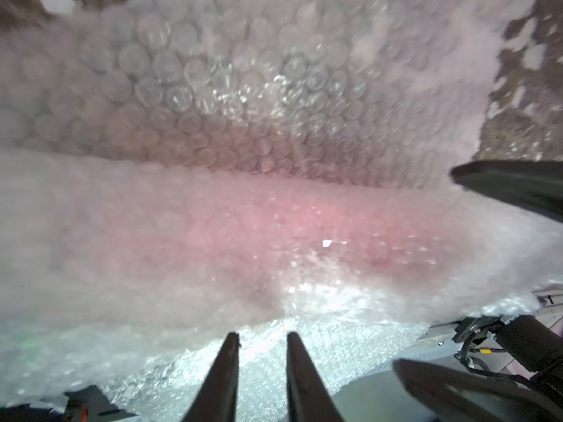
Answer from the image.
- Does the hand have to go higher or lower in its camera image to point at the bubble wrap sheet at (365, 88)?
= up
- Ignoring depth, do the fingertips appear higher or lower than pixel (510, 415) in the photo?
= higher
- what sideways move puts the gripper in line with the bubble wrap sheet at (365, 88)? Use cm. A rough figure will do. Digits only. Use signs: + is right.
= 5
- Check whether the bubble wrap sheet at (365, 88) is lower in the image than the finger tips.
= no
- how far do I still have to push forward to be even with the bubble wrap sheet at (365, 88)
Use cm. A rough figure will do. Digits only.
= 8
